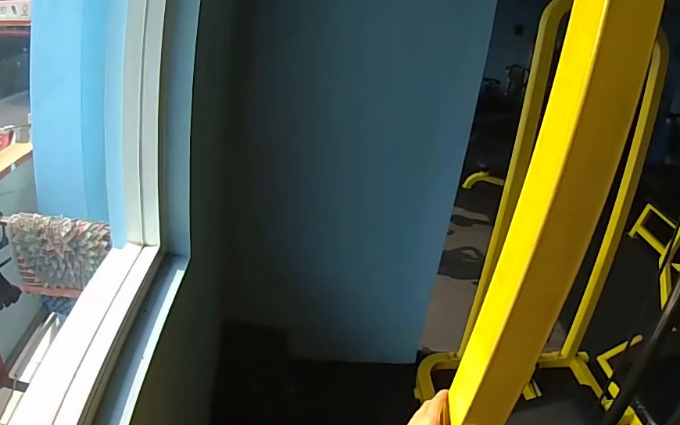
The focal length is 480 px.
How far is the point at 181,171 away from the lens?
3.889ft

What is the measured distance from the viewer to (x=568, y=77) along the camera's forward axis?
1.229 feet

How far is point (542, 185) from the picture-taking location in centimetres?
40.5

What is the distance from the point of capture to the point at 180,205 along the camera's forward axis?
4.021ft

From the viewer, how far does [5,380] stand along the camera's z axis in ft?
5.174

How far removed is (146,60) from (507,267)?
956mm

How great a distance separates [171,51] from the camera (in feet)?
3.446

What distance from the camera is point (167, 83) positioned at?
3.548 ft

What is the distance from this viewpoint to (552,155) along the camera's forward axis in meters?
0.392

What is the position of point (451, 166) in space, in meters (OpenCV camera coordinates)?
(0.430, -0.178, 1.837)

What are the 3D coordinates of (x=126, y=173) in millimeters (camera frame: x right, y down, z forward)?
(-555, -98, 1164)

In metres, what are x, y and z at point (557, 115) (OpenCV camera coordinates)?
(0.191, -0.086, 0.390)

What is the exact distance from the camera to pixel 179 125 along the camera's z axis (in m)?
1.142
